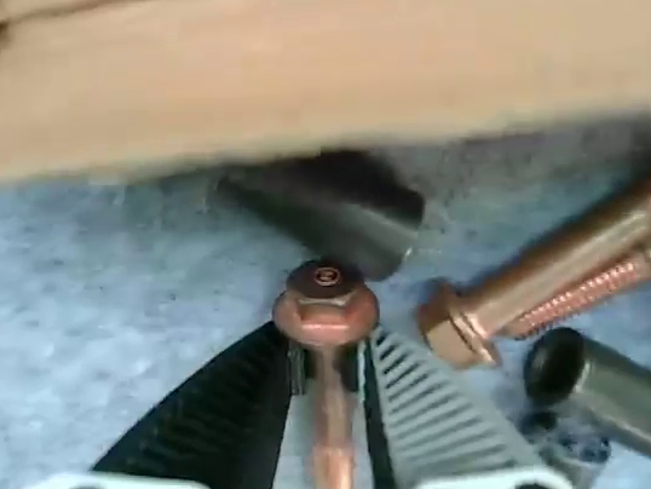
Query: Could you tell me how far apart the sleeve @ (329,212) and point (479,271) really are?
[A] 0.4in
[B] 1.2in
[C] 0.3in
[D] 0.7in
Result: B
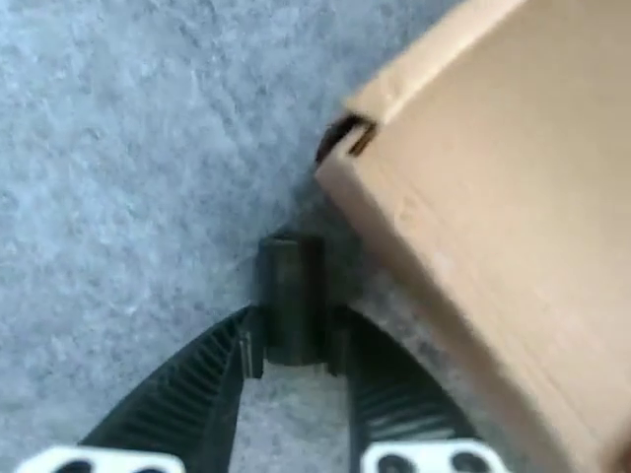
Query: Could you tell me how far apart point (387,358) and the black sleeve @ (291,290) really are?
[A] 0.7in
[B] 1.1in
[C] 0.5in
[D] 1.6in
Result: B
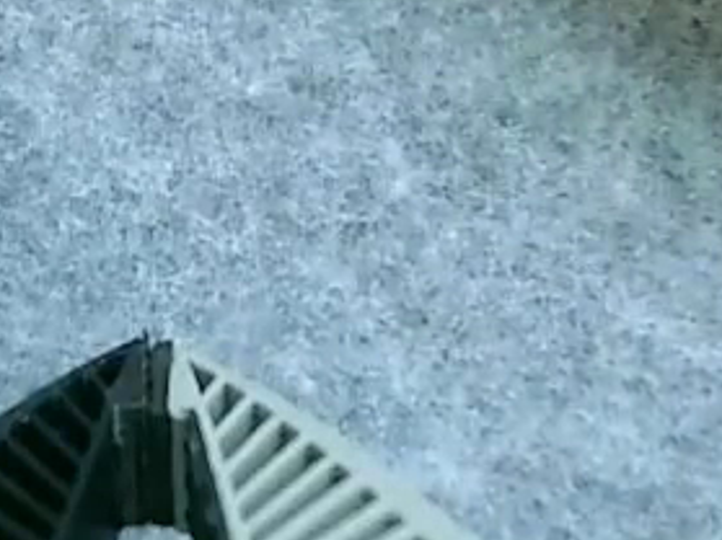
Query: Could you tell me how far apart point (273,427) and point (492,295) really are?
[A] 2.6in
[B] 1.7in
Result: B
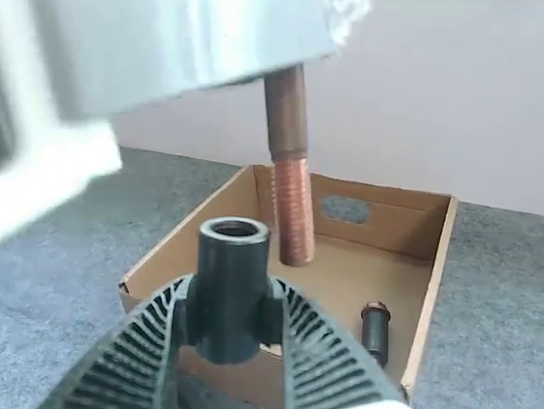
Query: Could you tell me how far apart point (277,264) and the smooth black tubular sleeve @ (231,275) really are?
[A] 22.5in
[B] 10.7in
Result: B
